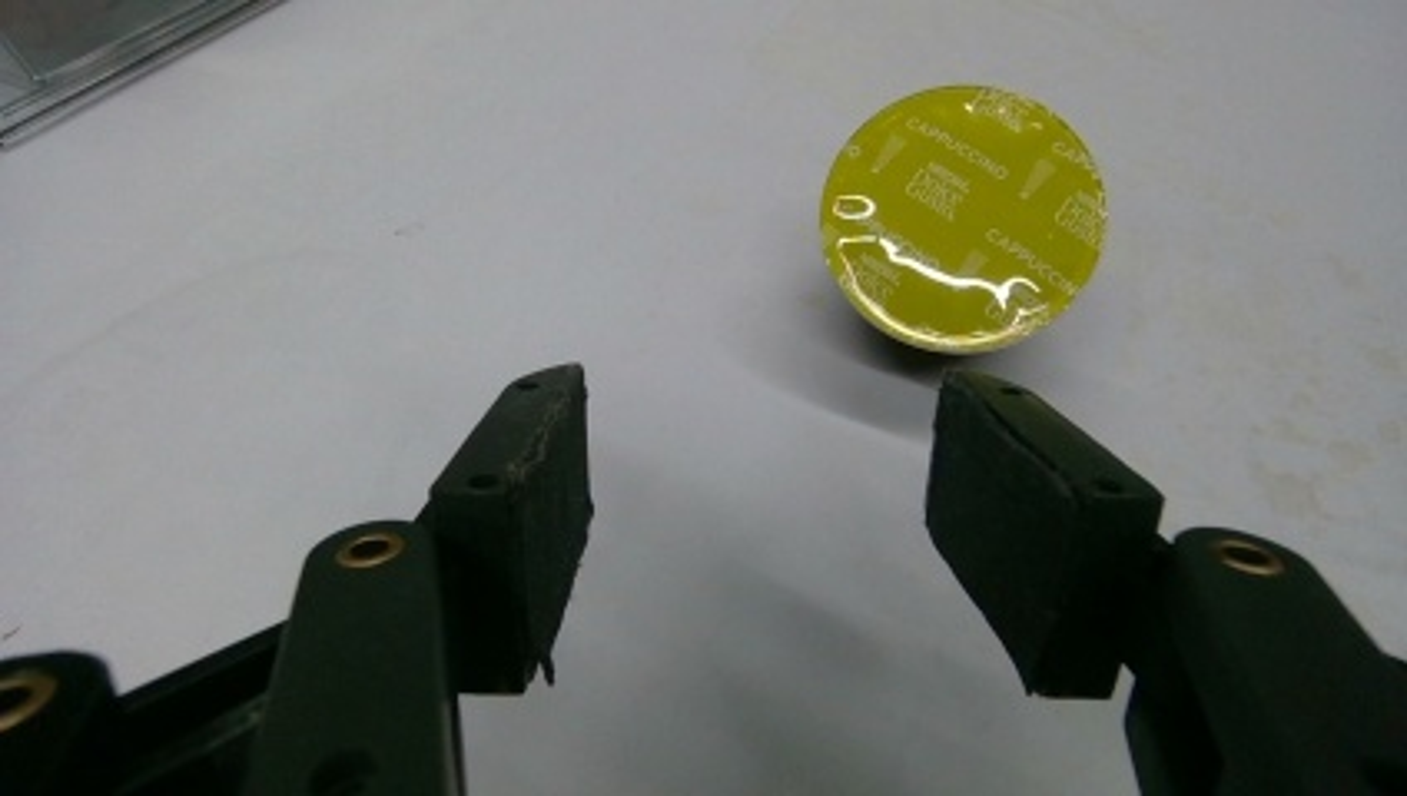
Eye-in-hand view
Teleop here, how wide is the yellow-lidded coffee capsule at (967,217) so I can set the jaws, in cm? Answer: Around 5.3 cm, I'd say.
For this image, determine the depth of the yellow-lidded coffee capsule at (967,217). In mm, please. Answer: Depth: 137 mm.
